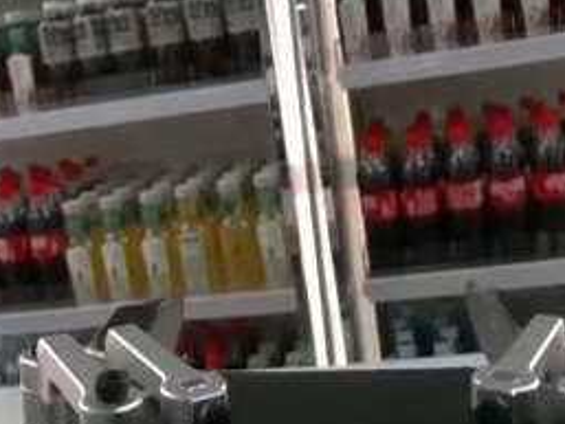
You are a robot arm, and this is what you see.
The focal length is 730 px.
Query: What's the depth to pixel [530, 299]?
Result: 137 centimeters
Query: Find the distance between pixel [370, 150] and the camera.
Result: 122 centimeters
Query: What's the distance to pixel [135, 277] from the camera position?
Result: 134 centimeters
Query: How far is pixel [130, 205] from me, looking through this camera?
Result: 136 centimeters
